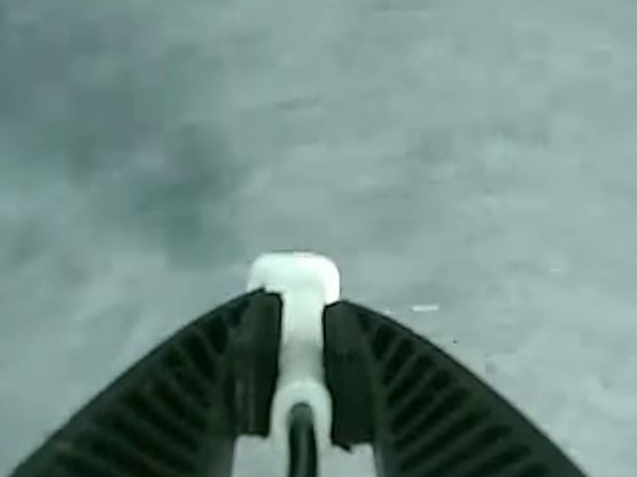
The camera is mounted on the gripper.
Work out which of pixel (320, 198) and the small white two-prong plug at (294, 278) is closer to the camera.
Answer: The small white two-prong plug at (294, 278)
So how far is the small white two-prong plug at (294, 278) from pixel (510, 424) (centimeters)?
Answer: 5.3 cm
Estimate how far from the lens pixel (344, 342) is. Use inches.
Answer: 4.8 in
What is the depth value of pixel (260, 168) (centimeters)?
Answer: 17.6 cm
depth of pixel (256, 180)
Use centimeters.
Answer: 17.7 cm
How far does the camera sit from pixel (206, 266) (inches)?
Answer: 7.2 in
